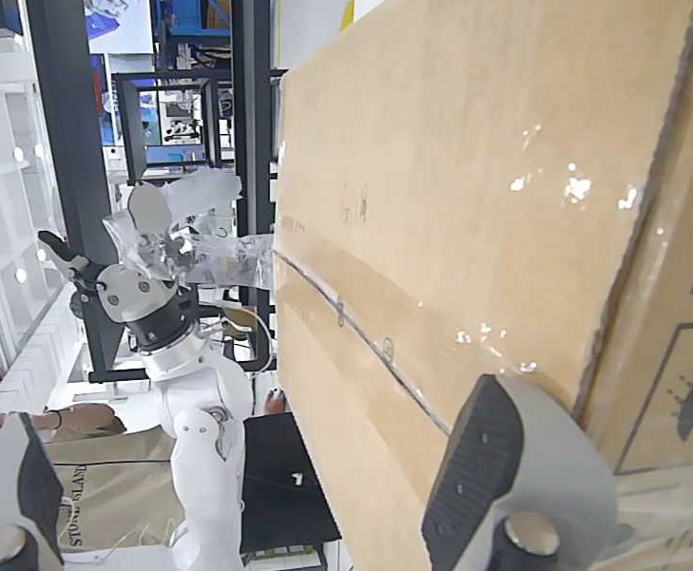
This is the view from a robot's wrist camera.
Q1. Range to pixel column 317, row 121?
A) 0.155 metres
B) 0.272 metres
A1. B

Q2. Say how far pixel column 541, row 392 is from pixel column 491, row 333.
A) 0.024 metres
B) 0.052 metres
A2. A

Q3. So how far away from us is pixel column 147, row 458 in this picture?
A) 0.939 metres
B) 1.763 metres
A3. A

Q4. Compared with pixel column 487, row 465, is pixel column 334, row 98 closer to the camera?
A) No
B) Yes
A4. A

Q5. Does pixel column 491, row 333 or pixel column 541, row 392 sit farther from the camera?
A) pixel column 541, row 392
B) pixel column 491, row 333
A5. B

